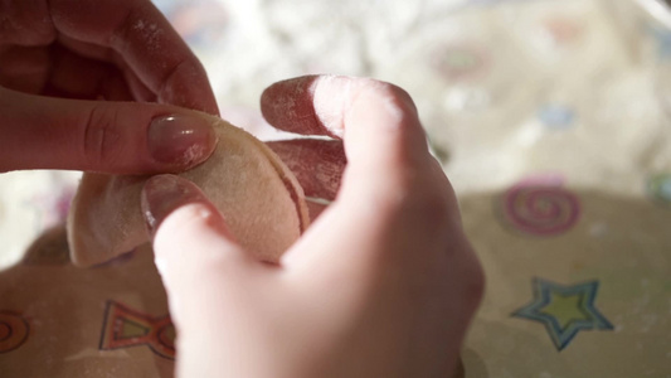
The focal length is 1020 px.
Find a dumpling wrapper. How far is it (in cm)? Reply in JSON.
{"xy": [224, 183], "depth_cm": 22.2}
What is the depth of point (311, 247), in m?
0.19
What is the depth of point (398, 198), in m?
0.19
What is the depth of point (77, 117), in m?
0.21
